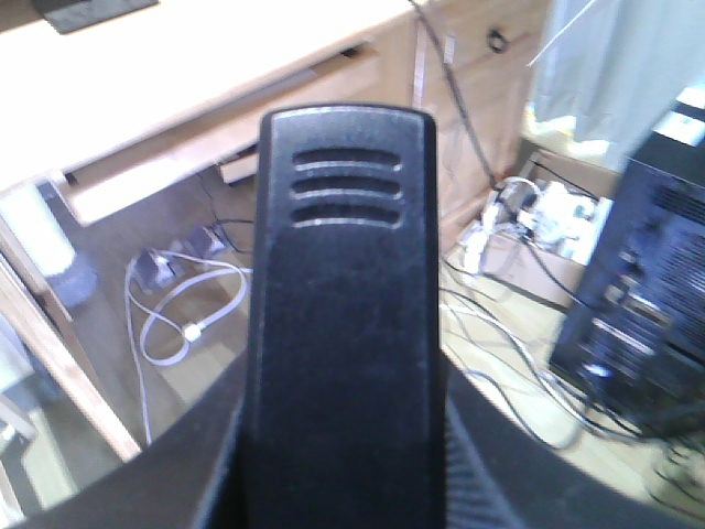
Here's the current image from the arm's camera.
1. Which sits closer to the camera, pixel column 128, row 24 or pixel column 356, row 335, in this frame?
Pixel column 356, row 335
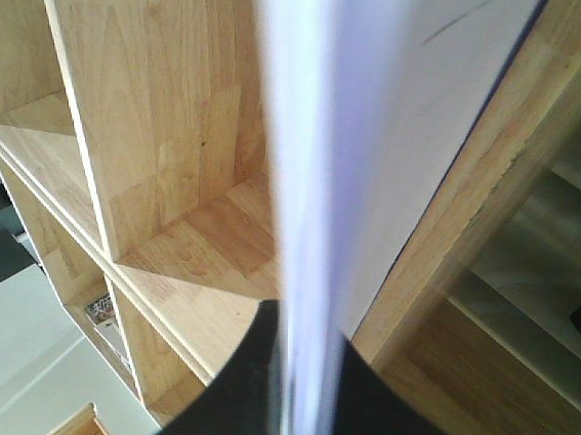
2. Which sits closer to the camera, pixel column 162, row 275 or pixel column 390, row 61, in this frame?
Pixel column 390, row 61
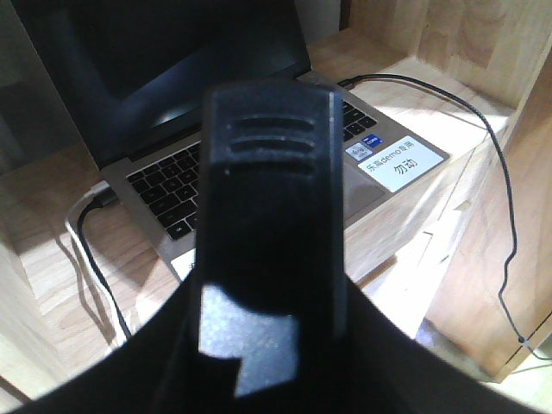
3. Which sits closer to the camera, pixel column 396, row 135 or pixel column 340, row 370, in this frame?
Pixel column 340, row 370
